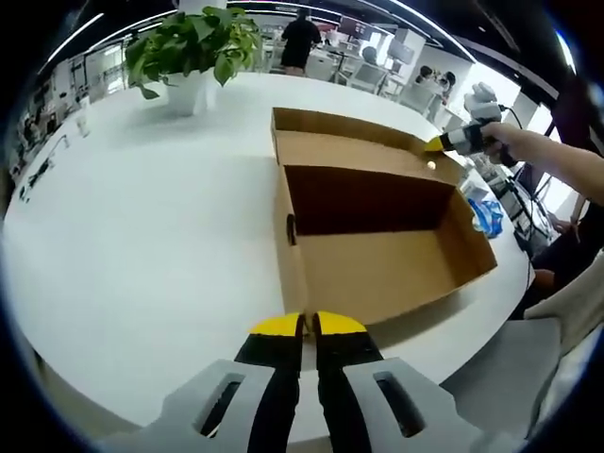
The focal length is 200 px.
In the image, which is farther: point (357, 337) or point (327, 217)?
point (327, 217)

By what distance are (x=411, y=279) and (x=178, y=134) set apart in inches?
19.97

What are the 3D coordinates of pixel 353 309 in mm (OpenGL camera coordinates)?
(46, -87, -189)

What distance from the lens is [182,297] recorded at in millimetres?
172

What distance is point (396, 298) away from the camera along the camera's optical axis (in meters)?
0.203

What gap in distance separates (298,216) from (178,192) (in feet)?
0.609

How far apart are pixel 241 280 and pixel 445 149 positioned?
1.284 ft

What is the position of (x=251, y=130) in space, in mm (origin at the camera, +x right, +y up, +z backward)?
(-125, 205, -386)

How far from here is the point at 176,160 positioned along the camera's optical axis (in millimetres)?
287

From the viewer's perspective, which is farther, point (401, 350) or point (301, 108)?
point (301, 108)

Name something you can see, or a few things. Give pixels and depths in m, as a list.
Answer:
- shoe box [377, 255]: 0.240 m

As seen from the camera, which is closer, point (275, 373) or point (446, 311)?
point (275, 373)

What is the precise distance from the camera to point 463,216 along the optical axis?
25.5 centimetres

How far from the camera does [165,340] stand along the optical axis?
0.455 feet

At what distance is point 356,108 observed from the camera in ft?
2.116

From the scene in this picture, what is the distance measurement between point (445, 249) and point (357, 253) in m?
0.162

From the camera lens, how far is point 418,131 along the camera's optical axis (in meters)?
0.703

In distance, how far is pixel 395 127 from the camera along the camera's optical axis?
62.7cm
